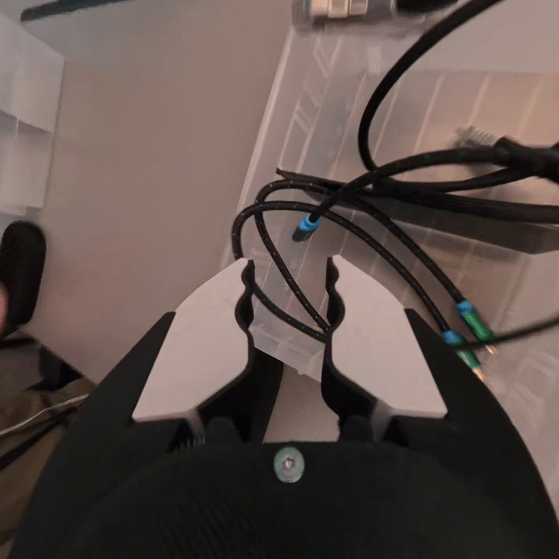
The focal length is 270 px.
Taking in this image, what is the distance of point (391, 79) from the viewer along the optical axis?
0.14 m

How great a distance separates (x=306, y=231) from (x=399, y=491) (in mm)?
197

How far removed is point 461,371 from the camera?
7.0 cm

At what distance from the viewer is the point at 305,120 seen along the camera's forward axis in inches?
8.44

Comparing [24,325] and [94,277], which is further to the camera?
[24,325]

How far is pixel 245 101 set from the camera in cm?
31.8

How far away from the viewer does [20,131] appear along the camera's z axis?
463mm

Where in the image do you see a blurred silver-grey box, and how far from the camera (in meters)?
[340,2], 0.140 meters

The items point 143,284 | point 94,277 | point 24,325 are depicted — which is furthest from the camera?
point 24,325

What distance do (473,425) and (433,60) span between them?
29.5 centimetres

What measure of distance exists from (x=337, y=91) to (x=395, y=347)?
24.7 cm

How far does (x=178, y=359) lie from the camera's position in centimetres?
7.8

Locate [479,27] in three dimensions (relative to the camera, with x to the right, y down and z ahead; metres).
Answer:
(0.165, -0.208, 0.211)

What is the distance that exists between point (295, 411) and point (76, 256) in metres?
0.44

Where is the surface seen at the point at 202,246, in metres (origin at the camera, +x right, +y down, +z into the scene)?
(-0.096, -0.043, 0.345)

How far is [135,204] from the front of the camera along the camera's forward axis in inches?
15.85

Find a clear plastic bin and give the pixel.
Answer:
(287,346)

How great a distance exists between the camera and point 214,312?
9.4cm

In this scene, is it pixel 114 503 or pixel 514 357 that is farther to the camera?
pixel 514 357
